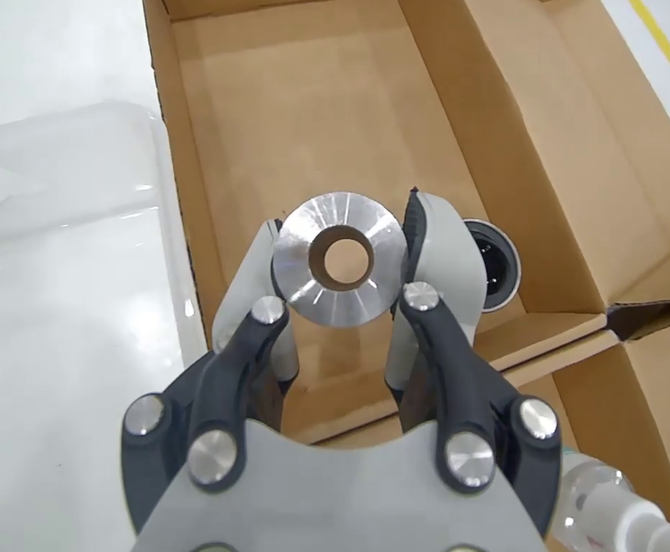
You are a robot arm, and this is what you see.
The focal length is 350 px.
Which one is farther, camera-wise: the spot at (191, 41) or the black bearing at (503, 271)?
The spot at (191, 41)
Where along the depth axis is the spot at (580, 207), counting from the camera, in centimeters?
Approximately 20.3 cm
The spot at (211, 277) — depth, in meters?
Approximately 0.201 m
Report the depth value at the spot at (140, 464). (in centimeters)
Approximately 7.0 cm
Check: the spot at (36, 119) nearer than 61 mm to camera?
No
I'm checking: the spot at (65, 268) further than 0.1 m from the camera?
Yes
